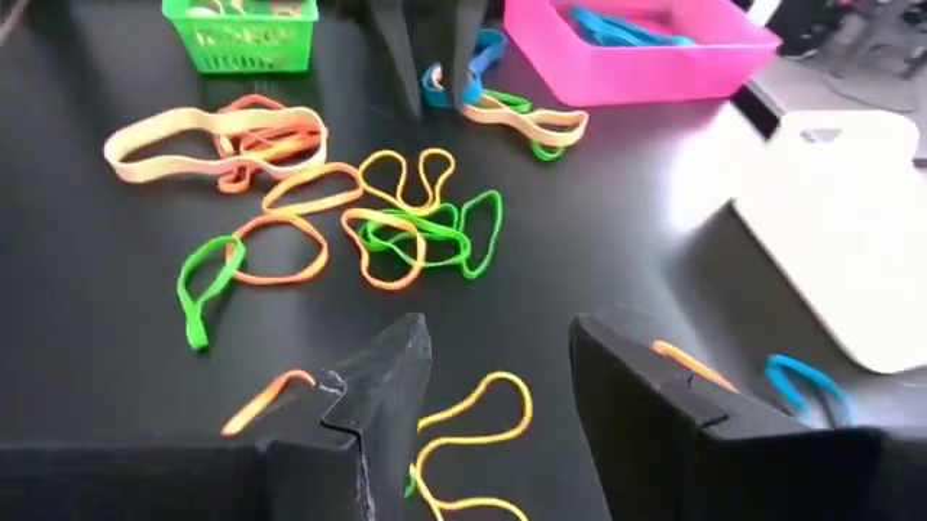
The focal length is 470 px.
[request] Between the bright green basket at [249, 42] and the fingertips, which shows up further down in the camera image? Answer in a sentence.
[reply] The fingertips are further down in the camera image.
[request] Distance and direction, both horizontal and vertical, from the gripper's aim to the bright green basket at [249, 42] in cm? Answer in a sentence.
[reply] To center the bright green basket at [249, 42] on the tool axis, the gripper moves 18.4 centimetres left and 8.5 centimetres up.
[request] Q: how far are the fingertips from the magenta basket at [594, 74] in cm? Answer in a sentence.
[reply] From the end effector fingertips to the magenta basket at [594, 74] it is 39.1 centimetres.
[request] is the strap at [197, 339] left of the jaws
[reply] Yes
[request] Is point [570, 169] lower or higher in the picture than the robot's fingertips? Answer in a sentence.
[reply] In the picture, point [570, 169] appears higher than the robot's fingertips.
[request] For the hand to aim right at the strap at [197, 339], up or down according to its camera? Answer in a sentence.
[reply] Pointing the TCP at the strap at [197, 339] means moving it in the image down.
